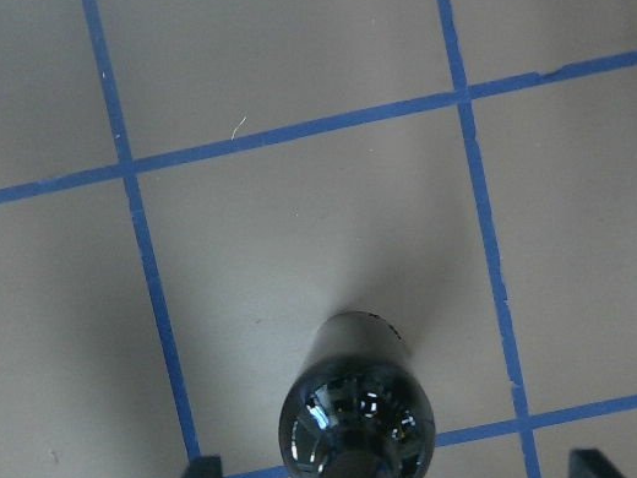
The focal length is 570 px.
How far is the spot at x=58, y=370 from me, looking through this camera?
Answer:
0.424 metres.
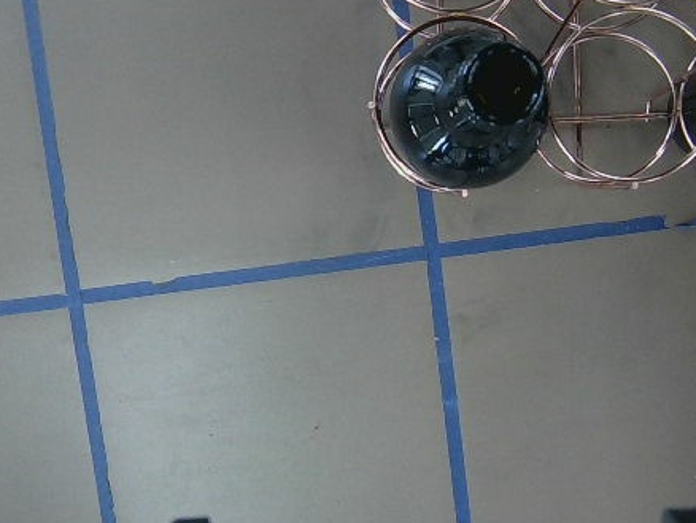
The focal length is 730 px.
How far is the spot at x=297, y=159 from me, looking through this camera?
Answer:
0.488 metres.
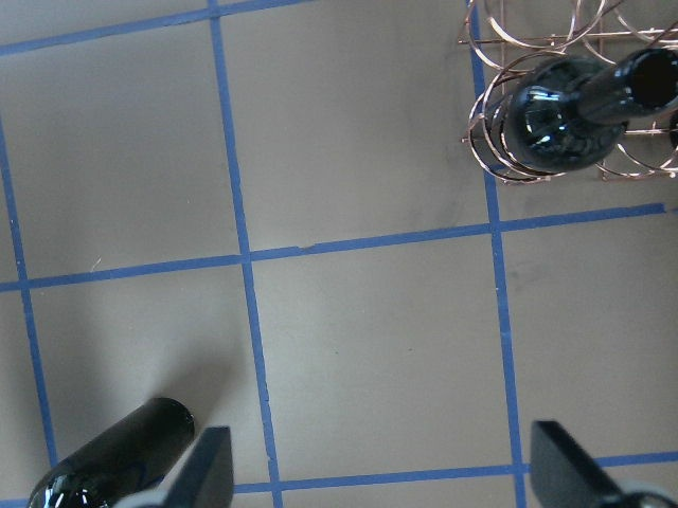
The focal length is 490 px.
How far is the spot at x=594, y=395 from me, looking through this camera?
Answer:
0.470 metres.
